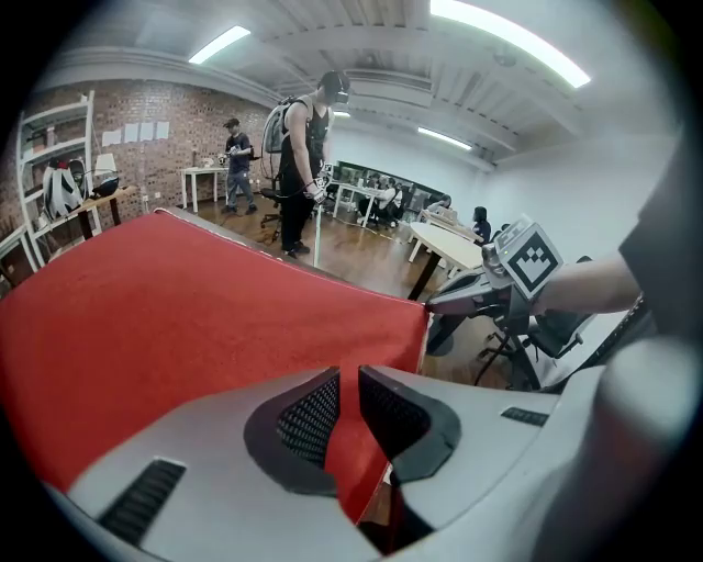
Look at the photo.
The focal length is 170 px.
Could you estimate how far point <424, 280> is from the camera, in meters? Digits only.
1.3
How far away from the viewer does point <502, 336> sit, in meters? Digits only.
1.5
For this photo, is point <219, 149> or point <454, 148> closer to the camera?
point <219, 149>
Is point <479, 198> at less than 8.6 metres from the camera?
yep
depth of point <456, 333>
[meters] Digits only.
1.4
